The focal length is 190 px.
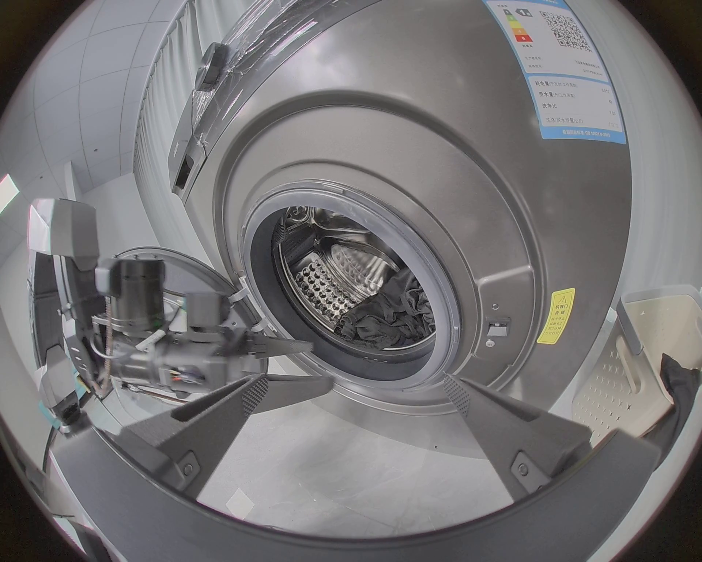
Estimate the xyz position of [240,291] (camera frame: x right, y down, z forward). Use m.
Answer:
(-0.215, 0.021, 0.337)

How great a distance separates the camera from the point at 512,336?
131 mm

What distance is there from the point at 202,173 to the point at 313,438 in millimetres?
738

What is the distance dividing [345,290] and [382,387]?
14.41 inches

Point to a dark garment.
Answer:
(684, 384)

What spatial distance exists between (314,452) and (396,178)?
0.70 metres

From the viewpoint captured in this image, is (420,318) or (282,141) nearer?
(282,141)

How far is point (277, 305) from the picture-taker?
34.9 centimetres

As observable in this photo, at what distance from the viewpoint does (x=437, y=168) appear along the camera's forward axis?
10.3 cm

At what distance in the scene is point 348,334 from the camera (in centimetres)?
37.8

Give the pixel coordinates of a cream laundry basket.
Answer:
[647,344]

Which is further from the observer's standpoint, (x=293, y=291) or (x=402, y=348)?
(x=293, y=291)

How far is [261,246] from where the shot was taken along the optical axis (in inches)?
10.70

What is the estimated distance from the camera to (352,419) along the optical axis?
481 mm

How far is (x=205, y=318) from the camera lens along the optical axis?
0.14m

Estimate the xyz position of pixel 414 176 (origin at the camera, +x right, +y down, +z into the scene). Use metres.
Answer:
(0.042, -0.070, 0.115)

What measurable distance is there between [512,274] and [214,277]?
416mm

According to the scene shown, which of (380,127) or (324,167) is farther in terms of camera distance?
(324,167)

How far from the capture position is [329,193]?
0.15m
